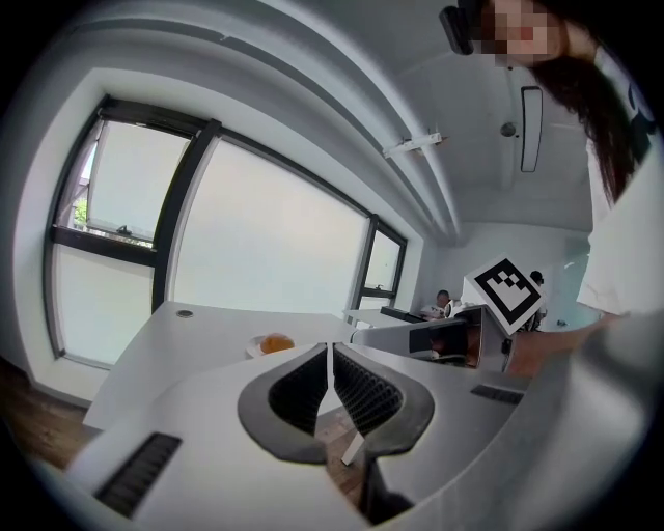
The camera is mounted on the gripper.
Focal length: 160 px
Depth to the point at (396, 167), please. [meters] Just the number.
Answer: 1.12
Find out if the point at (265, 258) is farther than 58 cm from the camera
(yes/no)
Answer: Yes.
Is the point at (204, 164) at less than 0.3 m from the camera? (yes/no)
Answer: No.
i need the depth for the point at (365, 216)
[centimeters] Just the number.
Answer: 157
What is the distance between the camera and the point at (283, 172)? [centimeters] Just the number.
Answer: 101
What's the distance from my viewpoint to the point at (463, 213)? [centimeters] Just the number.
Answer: 231
